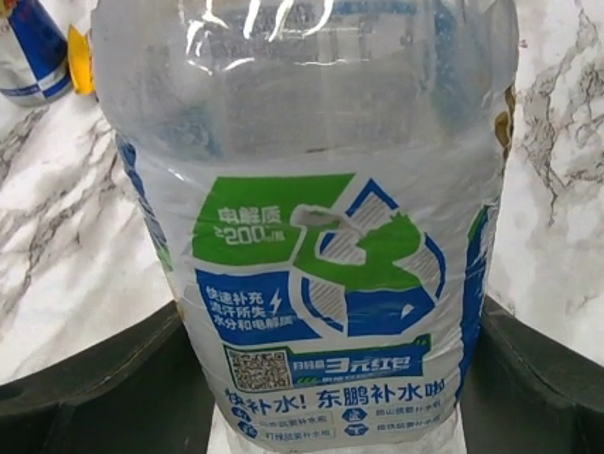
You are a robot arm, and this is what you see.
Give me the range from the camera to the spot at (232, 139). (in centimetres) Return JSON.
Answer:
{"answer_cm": 7.1}
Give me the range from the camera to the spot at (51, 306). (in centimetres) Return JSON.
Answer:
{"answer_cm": 29.1}
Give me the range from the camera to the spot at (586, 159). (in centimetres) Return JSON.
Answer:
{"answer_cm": 26.7}
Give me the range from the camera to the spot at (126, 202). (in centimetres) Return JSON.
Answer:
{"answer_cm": 31.7}
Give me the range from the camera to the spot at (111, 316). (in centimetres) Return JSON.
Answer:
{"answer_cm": 28.0}
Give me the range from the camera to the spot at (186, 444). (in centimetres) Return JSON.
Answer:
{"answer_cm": 11.6}
